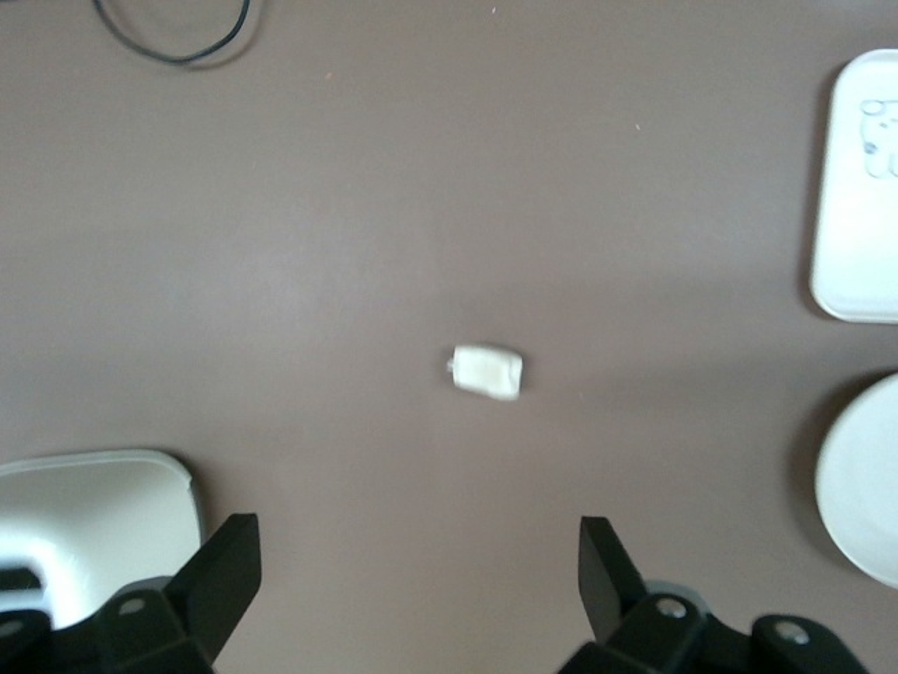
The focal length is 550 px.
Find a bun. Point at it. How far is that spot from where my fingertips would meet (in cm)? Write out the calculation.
Where the fingertips would meet: at (419, 548), depth ~ 16.4 cm
Bun: at (487, 372), depth ~ 47.8 cm
Forward = object depth - fingertip depth = 47.8 - 16.4 = 31.4 cm
Right of the fingertips ~ 4.0 cm
Down from the fingertips ~ -3.6 cm
Distance = sqrt(forward**2 + right**2 + down**2) = sqrt(31.4**2 + 4.0**2 + (-3.6)**2) = 31.9 cm
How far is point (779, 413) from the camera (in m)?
0.49
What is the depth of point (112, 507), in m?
0.43
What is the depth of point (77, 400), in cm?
53.0
